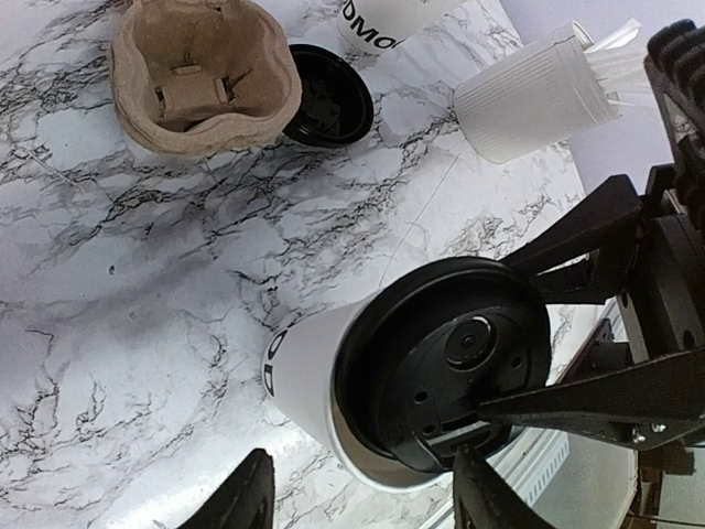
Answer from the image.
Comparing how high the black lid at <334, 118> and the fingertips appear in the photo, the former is higher.
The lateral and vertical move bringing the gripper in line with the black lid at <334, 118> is 2 cm to the left and 8 cm up.
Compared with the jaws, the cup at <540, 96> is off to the right.
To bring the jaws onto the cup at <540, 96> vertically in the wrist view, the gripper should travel 11 cm up.
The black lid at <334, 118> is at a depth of 27 cm.
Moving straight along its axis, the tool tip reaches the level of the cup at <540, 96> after 27 cm.
